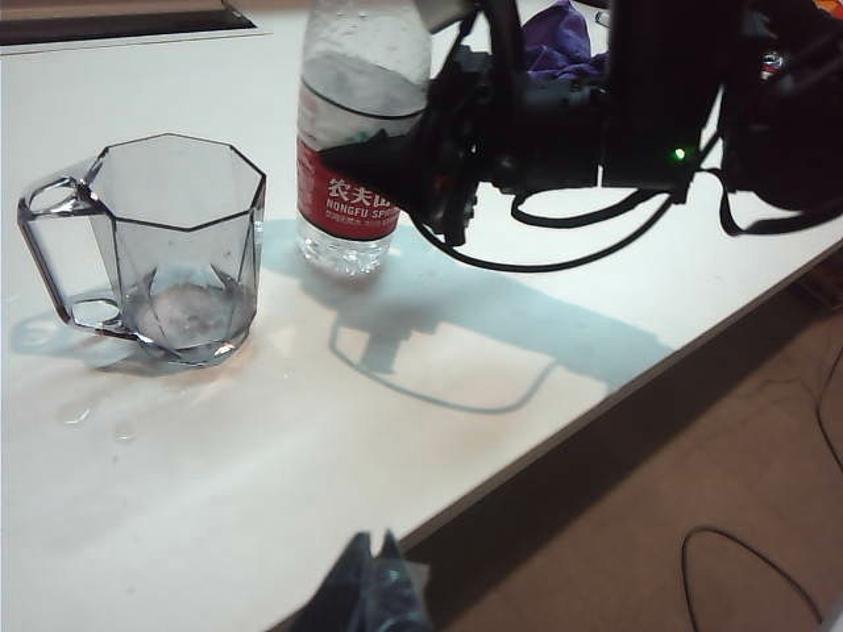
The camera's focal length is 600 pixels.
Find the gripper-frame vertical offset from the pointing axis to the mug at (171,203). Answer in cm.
Down by 2.4 centimeters
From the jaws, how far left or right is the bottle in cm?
Left by 2.6 centimeters
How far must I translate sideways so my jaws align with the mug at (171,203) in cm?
Left by 13.5 centimeters
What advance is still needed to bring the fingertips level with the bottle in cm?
26.0 centimeters
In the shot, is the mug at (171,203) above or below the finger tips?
Above
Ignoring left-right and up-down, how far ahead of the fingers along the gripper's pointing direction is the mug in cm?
24.9 centimeters
